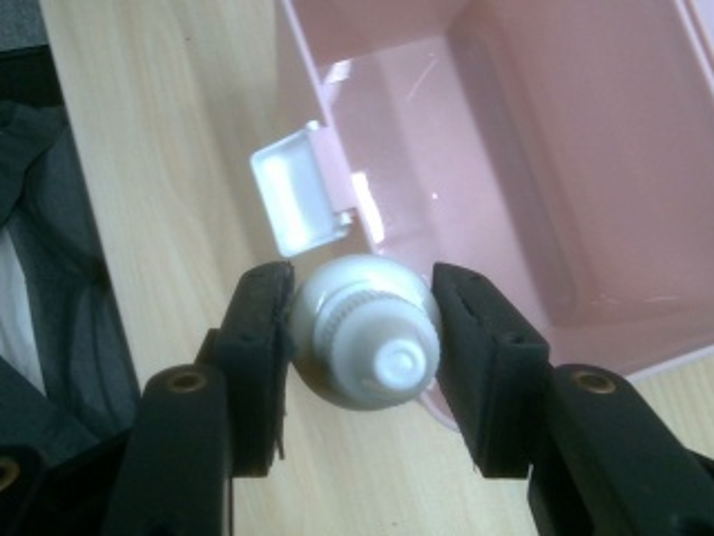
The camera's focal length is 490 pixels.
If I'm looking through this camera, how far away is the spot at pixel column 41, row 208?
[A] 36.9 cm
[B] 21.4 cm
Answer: A
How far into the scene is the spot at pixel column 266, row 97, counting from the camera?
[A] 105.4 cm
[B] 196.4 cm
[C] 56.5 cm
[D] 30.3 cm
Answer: D
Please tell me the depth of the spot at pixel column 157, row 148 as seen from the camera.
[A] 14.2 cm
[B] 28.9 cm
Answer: B
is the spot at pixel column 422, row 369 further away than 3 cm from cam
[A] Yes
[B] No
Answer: A
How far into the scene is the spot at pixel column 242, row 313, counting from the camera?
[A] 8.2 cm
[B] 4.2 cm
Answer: A
